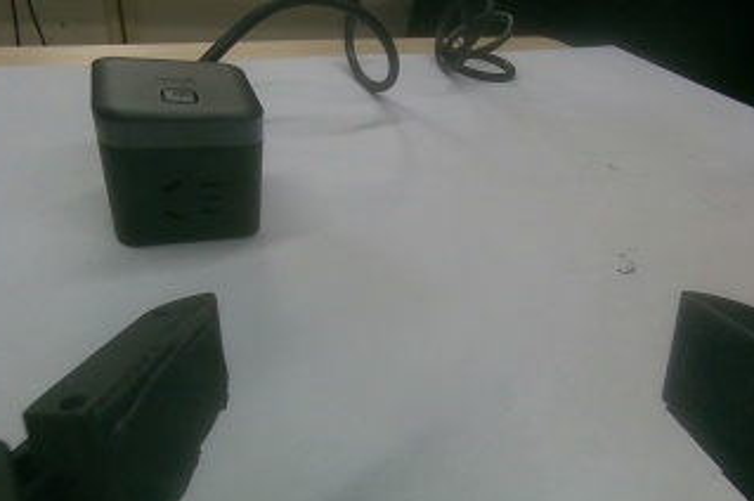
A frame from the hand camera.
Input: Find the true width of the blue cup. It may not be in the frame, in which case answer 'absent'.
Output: absent
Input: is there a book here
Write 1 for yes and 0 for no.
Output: 0
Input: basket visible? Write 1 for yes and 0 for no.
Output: 0
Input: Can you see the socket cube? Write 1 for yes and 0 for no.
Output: 1
